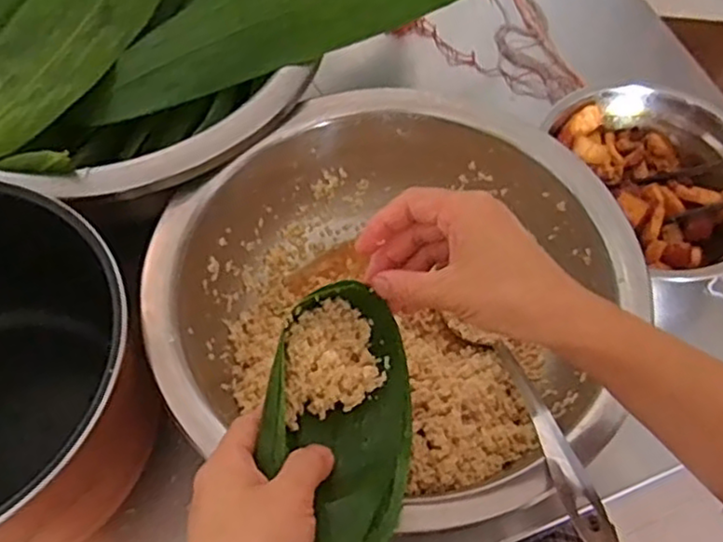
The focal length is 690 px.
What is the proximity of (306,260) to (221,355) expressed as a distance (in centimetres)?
11.4

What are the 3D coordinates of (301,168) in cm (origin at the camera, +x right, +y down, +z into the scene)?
(-4.5, -7.9, 54.6)

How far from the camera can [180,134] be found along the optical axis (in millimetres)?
557

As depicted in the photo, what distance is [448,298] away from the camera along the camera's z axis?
1.154ft

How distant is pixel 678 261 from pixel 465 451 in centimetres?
25.7

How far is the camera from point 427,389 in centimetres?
45.1

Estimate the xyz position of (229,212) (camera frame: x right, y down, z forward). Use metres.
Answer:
(-0.095, -0.041, 0.513)

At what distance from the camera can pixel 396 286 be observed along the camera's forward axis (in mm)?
375

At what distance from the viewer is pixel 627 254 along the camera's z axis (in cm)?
46.5

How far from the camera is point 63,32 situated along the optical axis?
1.828ft

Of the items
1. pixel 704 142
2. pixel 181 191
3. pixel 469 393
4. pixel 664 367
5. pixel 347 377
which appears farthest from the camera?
pixel 704 142

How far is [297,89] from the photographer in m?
0.528

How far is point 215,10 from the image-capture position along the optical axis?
1.775ft

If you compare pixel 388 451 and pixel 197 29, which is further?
pixel 197 29

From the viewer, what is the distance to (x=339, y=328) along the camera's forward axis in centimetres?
39.5

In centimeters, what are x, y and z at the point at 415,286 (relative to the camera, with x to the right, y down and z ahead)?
(2.9, 0.9, 36.5)

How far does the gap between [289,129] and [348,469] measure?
11.00 inches

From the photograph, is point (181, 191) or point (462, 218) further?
point (181, 191)

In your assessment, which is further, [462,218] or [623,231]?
[623,231]

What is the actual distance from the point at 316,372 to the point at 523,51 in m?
0.469

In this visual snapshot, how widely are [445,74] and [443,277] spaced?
409 millimetres

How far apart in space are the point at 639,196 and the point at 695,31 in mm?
737

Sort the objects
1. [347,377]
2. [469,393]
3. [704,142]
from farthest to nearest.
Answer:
1. [704,142]
2. [469,393]
3. [347,377]
